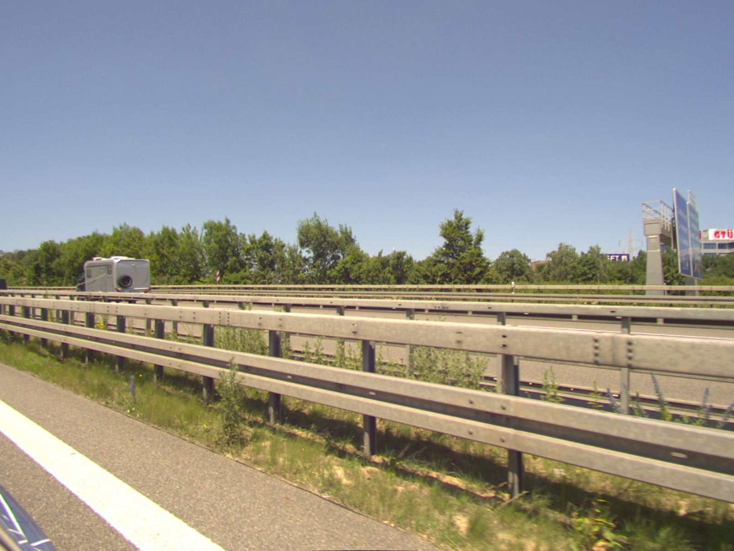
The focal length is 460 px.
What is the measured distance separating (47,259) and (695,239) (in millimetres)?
73955

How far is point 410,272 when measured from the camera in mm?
29789

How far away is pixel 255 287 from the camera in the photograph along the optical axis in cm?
3625

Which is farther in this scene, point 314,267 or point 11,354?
point 314,267

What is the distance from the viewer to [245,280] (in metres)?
41.7

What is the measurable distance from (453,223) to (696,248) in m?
17.7

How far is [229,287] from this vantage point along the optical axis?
38.2m

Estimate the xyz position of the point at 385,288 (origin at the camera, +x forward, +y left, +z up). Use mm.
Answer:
(27883, -1130, -778)

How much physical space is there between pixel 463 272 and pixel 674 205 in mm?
12129

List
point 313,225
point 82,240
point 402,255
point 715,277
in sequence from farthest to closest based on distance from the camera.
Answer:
point 82,240, point 715,277, point 313,225, point 402,255

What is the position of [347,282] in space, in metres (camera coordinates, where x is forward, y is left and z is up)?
(35.64, 1.54, -0.55)

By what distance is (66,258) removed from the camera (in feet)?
193

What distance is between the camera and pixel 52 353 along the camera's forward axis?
986cm

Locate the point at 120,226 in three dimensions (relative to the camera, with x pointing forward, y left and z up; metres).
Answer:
(60.61, 32.69, 6.32)

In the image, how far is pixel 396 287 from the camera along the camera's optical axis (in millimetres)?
27343

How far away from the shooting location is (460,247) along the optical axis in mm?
27521

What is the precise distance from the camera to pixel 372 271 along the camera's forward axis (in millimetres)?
31458

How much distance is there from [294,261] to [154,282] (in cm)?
1204

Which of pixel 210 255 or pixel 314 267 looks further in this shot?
pixel 210 255

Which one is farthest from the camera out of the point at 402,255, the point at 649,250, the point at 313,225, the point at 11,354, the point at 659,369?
the point at 313,225

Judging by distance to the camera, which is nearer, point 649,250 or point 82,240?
point 649,250

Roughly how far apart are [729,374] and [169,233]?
51.2 meters

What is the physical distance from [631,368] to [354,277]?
30.1 m
